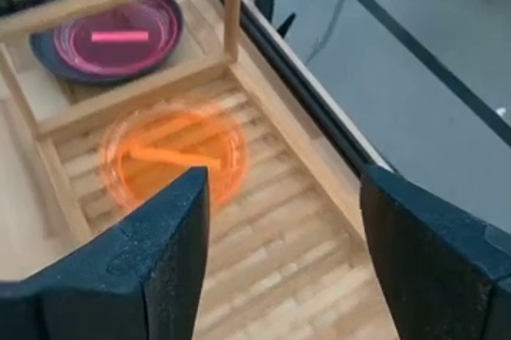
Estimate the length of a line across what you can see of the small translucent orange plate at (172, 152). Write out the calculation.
Real span ≈ 16.3 cm
Edge pixels: (99, 155), (247, 155)
Span in the image = 247 - 99 = 148 px
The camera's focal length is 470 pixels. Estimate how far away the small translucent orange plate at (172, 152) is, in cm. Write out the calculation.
Depth = focal length * real span / span in the image = 470 * 16.3 / 148 = 51.8 cm
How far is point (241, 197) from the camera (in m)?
0.493
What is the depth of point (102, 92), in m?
0.575
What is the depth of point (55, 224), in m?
0.465
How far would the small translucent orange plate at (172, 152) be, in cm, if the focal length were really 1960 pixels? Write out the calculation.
Depth = focal length * real span / span in the image = 1960 * 16.3 / 148 = 215.9 cm
